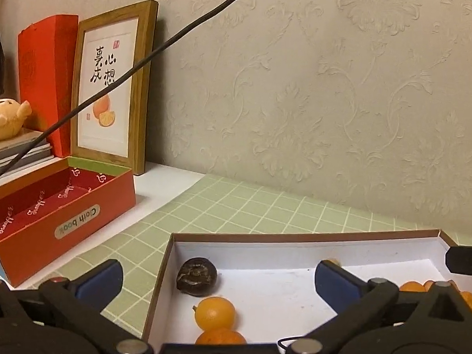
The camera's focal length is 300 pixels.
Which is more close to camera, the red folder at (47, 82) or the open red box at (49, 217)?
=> The open red box is nearer.
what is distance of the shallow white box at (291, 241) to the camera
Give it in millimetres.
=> Depth: 298 mm.
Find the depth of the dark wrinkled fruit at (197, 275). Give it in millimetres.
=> The dark wrinkled fruit at (197, 275) sits about 272 mm away.
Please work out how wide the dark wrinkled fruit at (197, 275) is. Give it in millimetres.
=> About 38 mm.
